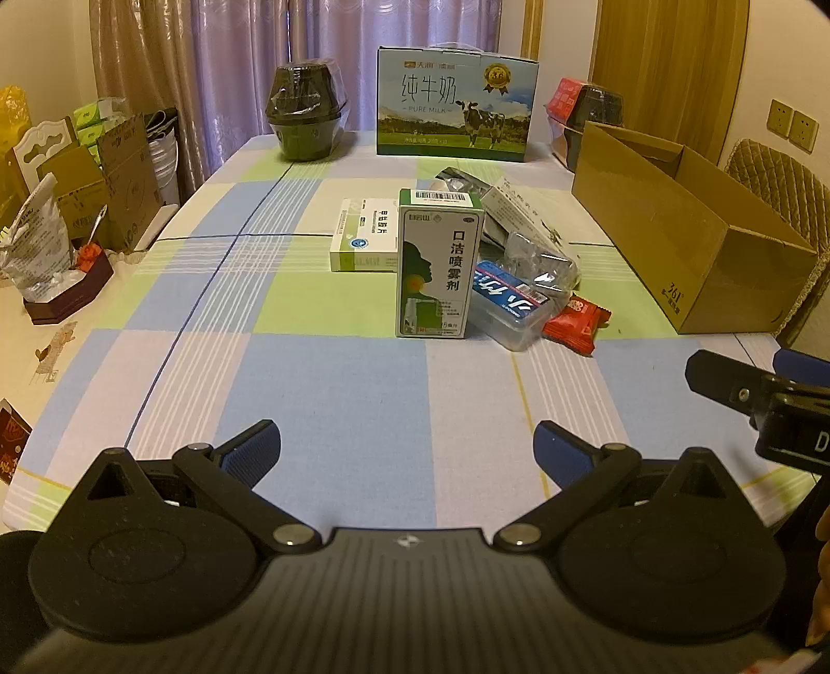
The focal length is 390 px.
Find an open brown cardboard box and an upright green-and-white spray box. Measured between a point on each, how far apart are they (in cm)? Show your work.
Open brown cardboard box: pixel (690, 234), depth ≈ 29.8 cm
Upright green-and-white spray box: pixel (440, 265), depth ≈ 26.8 cm
Gap across the image ≈ 26.0 cm
Depth gap = 29.8 - 26.8 = 3.0 cm
Total distance = √(gap across the image² + depth gap²) = √(26.0² + 3.0²) = 26.2 cm
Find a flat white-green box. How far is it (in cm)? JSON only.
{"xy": [363, 236], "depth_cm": 37.5}
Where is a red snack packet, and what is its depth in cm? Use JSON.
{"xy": [576, 324], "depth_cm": 30.4}
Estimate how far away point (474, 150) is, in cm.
64.6
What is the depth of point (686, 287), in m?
0.313
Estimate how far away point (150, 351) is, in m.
0.267
